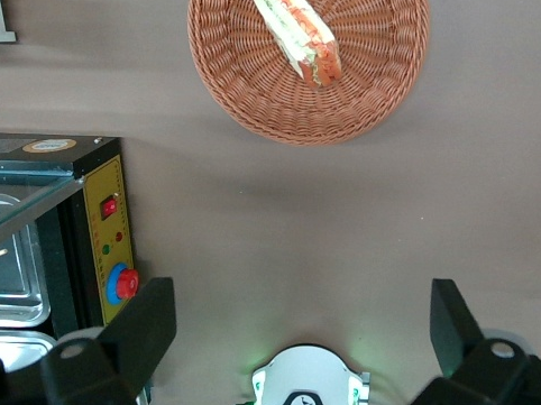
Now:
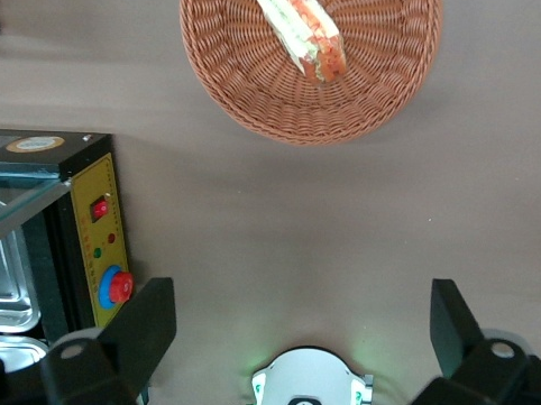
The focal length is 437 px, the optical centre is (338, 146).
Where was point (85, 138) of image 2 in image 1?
[96, 140]
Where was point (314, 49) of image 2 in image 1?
[312, 54]
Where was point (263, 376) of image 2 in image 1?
[262, 374]
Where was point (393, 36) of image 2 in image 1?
[385, 44]
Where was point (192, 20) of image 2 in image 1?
[199, 29]
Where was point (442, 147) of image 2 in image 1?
[433, 148]
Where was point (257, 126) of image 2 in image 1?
[259, 127]
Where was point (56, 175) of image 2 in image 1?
[70, 173]
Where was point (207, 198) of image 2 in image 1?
[210, 198]
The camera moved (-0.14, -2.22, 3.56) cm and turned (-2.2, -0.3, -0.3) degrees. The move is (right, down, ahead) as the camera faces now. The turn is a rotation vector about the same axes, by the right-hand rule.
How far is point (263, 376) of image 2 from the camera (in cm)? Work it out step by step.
Same point in image 1: (262, 374)
Lens distortion: small
Corrected for the turn = (262, 374) rotated by (2.2, 0.3, 0.3) degrees = (265, 352)
Parallax in y = 352 - 376 = -24 px
Pixels from centre = 352 - 146 = 206 px
Depth = (focal length · move down - pixels from centre · move ahead) / parallax = (437 · (-2.22) - 206 · 3.56) / (-24) = (-970.14 - 733.36) / (-24) = -1703.5 / (-24) = 71.0 cm
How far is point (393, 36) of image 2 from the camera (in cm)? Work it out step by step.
Same point in image 1: (385, 44)
Lens distortion: small
Corrected for the turn = (385, 44) rotated by (2.2, 0.3, 0.3) degrees = (388, 26)
Parallax in y = 26 - 36 = -10 px
Pixels from centre = 26 - 146 = -120 px
Depth = (focal length · move down - pixels from centre · move ahead) / parallax = (437 · (-2.22) - (-120) · 3.56) / (-10) = (-970.14 - (-427.2)) / (-10) = -542.94 / (-10) = 54.3 cm
